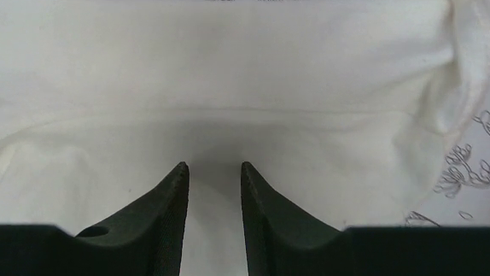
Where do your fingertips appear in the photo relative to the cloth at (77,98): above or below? Below
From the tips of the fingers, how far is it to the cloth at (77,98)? Around 2.9 inches
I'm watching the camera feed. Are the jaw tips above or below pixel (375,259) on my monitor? Above
